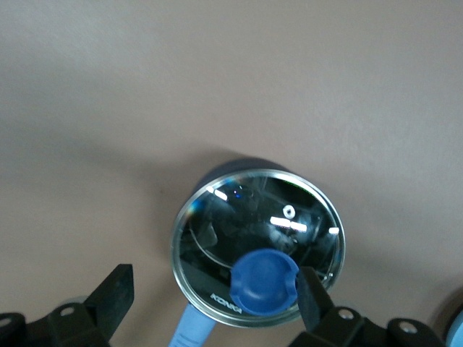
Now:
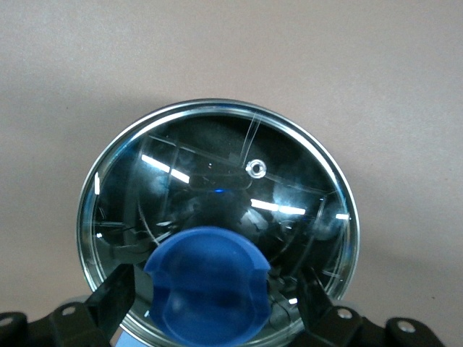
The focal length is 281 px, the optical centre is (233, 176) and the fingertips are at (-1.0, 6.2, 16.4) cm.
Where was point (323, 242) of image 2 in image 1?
[318, 250]
